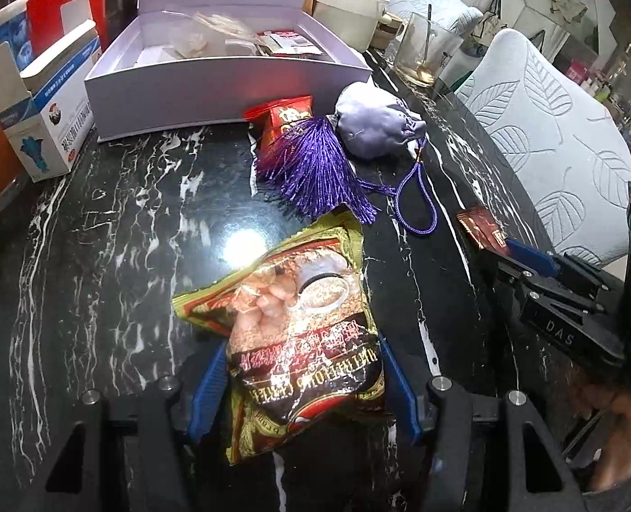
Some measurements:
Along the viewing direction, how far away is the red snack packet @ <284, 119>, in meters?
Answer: Maybe 0.164 m.
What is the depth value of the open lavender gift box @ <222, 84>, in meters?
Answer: Around 0.160 m.
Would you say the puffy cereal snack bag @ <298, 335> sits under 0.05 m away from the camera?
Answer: no
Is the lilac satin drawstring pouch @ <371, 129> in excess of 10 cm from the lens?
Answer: yes
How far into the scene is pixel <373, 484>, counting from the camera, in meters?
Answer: Roughly 0.103 m.
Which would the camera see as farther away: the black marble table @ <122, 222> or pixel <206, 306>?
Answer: The black marble table @ <122, 222> is more distant.
